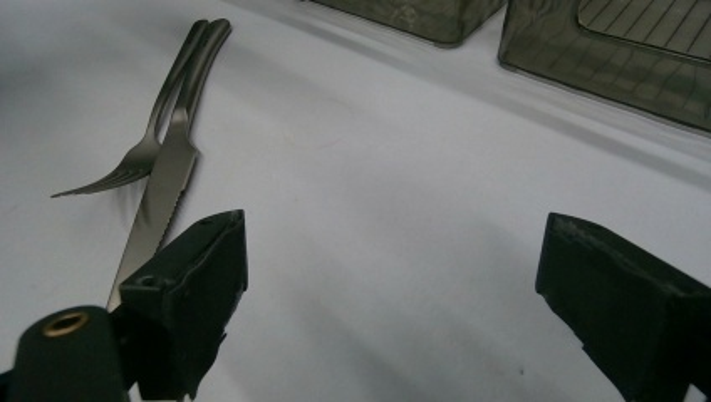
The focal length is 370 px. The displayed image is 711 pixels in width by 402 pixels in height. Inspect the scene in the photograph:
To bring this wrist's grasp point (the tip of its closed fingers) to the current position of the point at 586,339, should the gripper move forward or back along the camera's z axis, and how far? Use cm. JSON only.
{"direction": "back", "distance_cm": 3.7}

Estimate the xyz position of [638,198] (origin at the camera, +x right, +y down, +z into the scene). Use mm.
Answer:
(116, -1, 148)

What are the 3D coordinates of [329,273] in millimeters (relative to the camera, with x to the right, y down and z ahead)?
(-10, 28, 139)

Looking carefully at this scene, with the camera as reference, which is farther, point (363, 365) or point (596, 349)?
point (363, 365)

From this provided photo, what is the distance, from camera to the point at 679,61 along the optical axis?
15.0 cm

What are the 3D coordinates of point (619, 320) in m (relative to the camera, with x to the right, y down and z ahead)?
(0.049, 0.022, 0.067)

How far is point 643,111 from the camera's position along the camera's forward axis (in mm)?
172

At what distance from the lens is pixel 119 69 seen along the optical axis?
0.257m

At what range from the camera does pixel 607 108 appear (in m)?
0.178

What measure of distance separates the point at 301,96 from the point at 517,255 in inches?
5.57

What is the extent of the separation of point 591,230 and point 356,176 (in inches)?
4.08

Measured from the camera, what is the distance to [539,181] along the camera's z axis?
15.8 centimetres

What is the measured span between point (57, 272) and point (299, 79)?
0.506 ft

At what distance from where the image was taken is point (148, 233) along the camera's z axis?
163 mm

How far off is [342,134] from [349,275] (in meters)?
0.077

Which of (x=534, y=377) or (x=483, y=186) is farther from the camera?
(x=483, y=186)

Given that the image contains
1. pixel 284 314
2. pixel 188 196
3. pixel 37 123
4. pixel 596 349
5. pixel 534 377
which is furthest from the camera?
pixel 37 123

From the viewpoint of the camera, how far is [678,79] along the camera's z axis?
0.155m

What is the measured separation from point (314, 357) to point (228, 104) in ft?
0.509

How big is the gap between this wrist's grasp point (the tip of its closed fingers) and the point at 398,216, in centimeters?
4.0

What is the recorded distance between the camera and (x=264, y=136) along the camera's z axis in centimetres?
19.2

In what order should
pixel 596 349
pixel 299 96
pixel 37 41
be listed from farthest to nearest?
pixel 37 41 → pixel 299 96 → pixel 596 349

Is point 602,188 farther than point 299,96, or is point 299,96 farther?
point 299,96

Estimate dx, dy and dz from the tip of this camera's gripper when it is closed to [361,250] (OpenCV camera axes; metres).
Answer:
(-0.006, 0.013, 0.031)

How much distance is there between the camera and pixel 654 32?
20.5 cm

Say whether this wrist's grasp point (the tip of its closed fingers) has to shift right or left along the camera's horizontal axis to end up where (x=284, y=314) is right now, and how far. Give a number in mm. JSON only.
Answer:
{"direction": "left", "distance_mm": 35}

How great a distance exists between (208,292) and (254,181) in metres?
0.107
